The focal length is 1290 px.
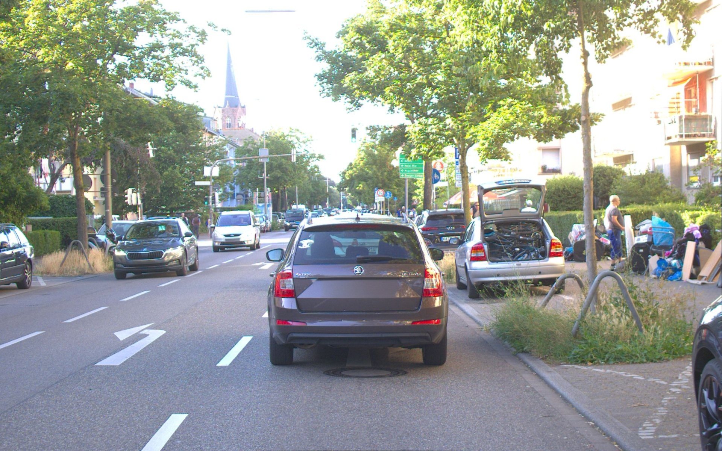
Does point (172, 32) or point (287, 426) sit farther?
point (172, 32)

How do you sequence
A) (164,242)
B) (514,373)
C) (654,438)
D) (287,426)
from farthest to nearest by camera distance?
(164,242), (514,373), (287,426), (654,438)

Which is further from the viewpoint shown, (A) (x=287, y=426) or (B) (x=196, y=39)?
(B) (x=196, y=39)

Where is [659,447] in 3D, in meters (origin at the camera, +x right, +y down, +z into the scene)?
(1.94, 1.46, 8.32)

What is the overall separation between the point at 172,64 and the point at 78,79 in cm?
334

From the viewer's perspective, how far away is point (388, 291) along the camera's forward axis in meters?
11.5

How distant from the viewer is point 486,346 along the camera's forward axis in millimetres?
14742

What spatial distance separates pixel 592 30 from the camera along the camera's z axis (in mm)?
14383

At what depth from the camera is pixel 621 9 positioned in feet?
51.8

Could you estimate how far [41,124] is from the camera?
110 feet

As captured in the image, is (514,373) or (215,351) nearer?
(514,373)

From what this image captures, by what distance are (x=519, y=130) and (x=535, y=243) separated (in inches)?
159

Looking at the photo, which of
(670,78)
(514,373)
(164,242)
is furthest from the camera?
(670,78)

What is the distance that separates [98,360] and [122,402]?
310 cm

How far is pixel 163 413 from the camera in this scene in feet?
32.0

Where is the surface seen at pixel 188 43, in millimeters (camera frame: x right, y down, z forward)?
(-4598, -4768, 34856)

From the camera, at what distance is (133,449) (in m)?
8.31

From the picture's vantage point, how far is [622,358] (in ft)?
41.3

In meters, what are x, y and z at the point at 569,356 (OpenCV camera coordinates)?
(2.08, 1.34, 12.77)

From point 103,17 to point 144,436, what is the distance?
26.5m

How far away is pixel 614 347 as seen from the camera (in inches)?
502

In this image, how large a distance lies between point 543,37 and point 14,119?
20.4 metres

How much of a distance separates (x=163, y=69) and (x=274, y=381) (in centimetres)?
2587
